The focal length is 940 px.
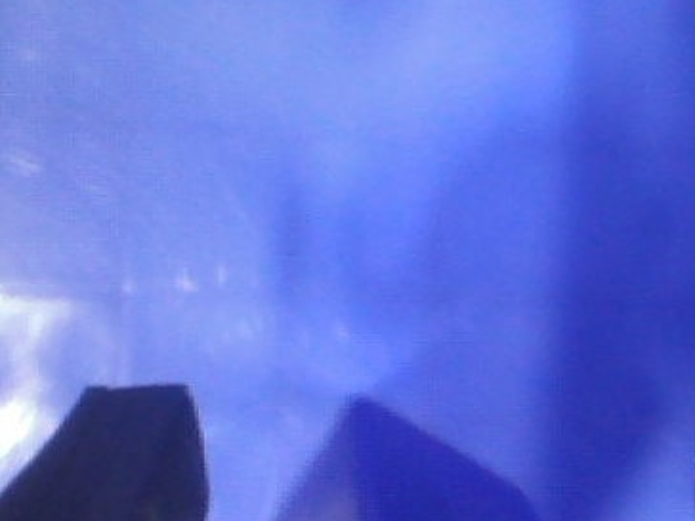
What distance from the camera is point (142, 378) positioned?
192mm

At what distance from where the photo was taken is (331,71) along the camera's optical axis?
19.2 cm

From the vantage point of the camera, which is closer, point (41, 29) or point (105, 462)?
point (105, 462)

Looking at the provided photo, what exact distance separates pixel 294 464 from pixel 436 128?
0.240ft

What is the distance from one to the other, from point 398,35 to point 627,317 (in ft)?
0.251

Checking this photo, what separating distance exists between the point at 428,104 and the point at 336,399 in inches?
2.49

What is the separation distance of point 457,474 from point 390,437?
0.049 ft

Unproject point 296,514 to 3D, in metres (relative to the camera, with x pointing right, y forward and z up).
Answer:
(-0.009, 0.182, -0.047)

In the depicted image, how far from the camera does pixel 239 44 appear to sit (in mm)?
192

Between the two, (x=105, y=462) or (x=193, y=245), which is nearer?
(x=105, y=462)

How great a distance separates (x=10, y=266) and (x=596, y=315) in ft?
0.387

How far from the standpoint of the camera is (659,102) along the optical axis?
196 millimetres

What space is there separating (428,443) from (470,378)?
1.6 centimetres

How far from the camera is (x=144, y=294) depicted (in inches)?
7.58

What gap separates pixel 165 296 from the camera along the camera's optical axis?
19.3 cm

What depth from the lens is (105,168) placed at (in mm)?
191

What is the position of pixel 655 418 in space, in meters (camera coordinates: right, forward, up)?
(0.065, 0.198, -0.034)

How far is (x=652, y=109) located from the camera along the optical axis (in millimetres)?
196

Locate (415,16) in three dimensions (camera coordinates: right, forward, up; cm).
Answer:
(1.4, 19.2, 5.0)

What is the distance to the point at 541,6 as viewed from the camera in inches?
7.58

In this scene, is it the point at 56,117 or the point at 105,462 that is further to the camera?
the point at 56,117
